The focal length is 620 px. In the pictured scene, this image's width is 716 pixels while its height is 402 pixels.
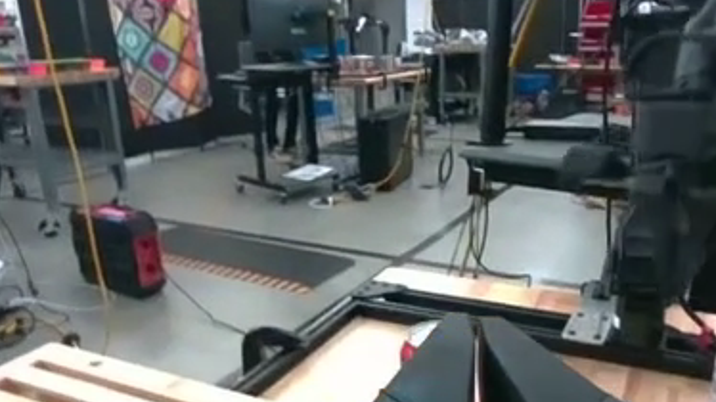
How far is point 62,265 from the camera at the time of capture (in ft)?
11.48

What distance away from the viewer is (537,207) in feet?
13.43

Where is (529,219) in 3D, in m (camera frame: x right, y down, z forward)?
(1.100, 0.117, 3.882)

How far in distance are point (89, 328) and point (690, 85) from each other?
2832mm

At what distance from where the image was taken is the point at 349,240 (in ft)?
12.15

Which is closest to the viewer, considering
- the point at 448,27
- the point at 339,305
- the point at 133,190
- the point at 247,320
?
the point at 339,305

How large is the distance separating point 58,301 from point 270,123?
243.6 cm

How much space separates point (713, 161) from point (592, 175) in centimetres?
9.3

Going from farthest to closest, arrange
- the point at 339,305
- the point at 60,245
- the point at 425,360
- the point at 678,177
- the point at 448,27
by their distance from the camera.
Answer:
the point at 448,27
the point at 60,245
the point at 339,305
the point at 678,177
the point at 425,360

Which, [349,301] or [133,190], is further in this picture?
[133,190]

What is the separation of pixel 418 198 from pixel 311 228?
3.019 ft

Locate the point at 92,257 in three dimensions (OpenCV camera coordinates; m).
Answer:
(-1.300, 0.285, 3.190)

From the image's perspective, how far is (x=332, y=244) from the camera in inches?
145.02

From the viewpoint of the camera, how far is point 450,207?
4249 mm

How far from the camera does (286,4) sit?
4.52 metres

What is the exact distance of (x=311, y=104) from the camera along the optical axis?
4.91 metres

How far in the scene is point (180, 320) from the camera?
280.8 cm

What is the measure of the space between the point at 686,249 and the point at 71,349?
440 millimetres

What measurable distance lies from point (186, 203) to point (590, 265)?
9.386 ft

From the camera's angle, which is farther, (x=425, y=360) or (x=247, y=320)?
(x=247, y=320)

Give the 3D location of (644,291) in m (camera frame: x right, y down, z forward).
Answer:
(0.321, 0.102, 0.662)

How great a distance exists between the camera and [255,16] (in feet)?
14.56

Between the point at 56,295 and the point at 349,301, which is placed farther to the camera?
the point at 56,295
